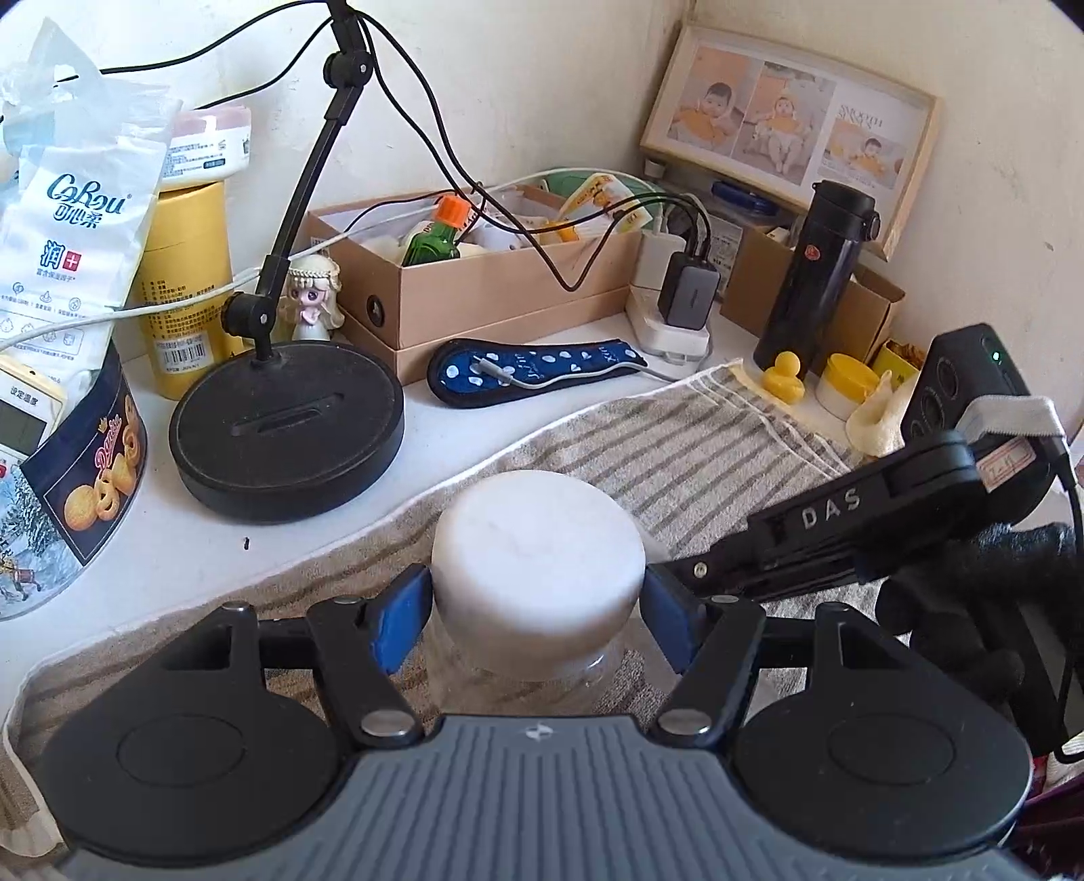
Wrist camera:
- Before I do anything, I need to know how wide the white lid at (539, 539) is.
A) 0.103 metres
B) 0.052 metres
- B
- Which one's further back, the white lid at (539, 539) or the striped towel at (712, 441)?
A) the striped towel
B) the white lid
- A
